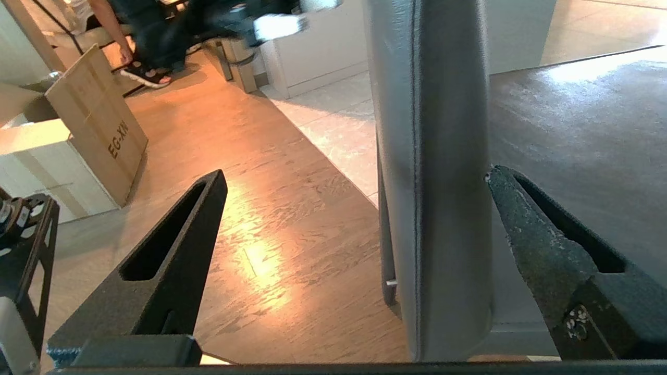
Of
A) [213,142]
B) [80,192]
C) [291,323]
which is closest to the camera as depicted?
[291,323]

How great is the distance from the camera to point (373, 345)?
2.524 feet

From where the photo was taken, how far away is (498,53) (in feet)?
3.03

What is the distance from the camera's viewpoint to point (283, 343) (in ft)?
2.64

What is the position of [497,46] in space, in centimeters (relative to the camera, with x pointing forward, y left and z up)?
(90.2, -43.1, 39.5)

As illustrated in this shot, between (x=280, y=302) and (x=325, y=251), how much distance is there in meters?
0.20

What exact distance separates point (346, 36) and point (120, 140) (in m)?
1.20

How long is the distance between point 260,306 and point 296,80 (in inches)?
50.61

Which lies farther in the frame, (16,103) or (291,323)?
(16,103)

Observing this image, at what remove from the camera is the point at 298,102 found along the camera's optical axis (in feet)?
5.77

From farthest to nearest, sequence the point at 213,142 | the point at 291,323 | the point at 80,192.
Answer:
the point at 213,142 → the point at 80,192 → the point at 291,323

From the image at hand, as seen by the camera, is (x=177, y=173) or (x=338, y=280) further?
(x=177, y=173)

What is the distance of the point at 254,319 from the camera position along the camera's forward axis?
863 millimetres

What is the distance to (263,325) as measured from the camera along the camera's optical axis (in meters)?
0.85

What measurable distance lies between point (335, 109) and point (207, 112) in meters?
0.70

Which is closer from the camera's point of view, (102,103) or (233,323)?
(233,323)

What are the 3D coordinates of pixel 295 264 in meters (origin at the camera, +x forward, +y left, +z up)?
(0.975, 0.124, -0.211)

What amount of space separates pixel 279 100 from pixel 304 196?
32.21 inches

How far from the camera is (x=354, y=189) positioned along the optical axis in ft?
3.90

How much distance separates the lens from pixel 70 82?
109.2 cm

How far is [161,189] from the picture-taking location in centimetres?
130.9

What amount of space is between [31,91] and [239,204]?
38.18 inches

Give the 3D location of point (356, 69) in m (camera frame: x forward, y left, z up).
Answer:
(1.918, -0.105, 0.701)
